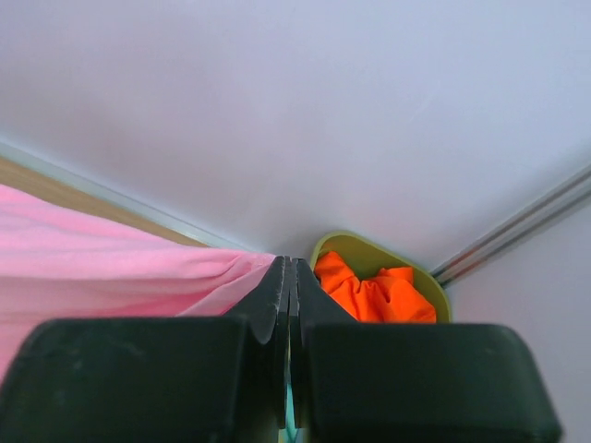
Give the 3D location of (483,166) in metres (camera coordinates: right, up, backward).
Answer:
(0.264, 0.077, -0.508)

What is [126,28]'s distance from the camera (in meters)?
0.47

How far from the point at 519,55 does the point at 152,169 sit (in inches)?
22.52

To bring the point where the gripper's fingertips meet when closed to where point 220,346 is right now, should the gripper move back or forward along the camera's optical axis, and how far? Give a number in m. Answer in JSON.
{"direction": "back", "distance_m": 0.115}

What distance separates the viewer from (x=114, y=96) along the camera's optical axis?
1.800 feet

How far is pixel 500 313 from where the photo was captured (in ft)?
1.75

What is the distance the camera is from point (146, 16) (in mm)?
451

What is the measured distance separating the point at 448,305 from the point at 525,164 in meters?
0.27

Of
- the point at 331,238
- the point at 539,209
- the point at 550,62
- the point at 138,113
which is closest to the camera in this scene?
the point at 550,62

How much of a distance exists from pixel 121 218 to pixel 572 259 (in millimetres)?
722

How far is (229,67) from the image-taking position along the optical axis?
479 mm

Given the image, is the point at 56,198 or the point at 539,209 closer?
the point at 539,209

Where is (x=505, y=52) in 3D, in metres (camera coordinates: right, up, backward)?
(0.233, 0.189, -0.399)

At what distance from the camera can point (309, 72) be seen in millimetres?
462

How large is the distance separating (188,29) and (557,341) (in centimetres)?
59.8

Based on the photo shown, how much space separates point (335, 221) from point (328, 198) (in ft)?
0.18

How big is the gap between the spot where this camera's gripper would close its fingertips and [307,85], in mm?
380

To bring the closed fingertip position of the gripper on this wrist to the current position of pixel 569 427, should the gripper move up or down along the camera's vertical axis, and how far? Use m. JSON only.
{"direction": "down", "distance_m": 0.205}

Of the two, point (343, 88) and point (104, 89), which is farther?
point (104, 89)

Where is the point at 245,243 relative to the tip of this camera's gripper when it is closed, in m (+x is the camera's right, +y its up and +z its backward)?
(-0.104, -0.028, -0.601)

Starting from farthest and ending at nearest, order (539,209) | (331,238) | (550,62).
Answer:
1. (331,238)
2. (539,209)
3. (550,62)

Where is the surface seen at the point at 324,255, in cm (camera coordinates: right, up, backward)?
(5.0, -6.2, -65.8)

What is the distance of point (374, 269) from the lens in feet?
2.24

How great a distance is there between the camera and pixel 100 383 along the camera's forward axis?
3.1cm

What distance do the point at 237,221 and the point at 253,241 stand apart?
2.41 inches

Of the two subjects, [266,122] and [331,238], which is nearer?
[266,122]

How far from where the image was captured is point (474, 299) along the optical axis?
1.964 feet
